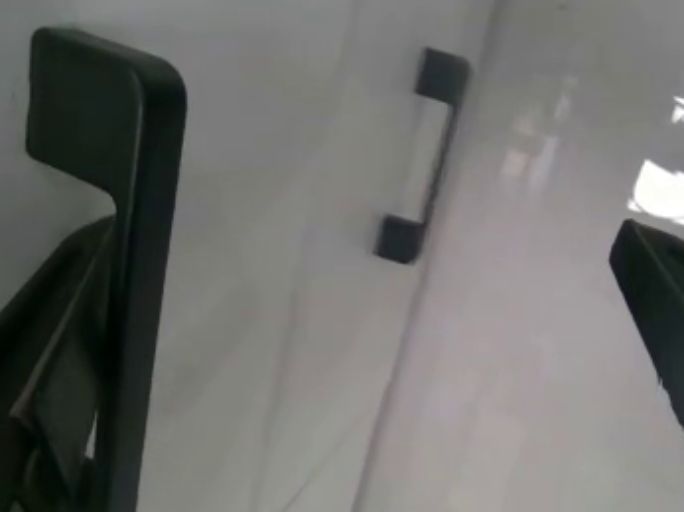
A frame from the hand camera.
Looking at this photo, what's the depth of point (505,268) (centimeters)? Round it. Write numbers in words. Fifty-four centimetres.
What depth does the camera see point (649,469) at (centimeters)? Round it. Write numbers in words. Forty-eight centimetres.
Looking at this photo, what's the depth of point (62,142) (centimeters)? Round it. Write numbers in words. Twelve centimetres.
What depth would a depth sensor at the camera report for point (586,485) (centimeters)? Round it. Write numbers in words. Fifty centimetres.
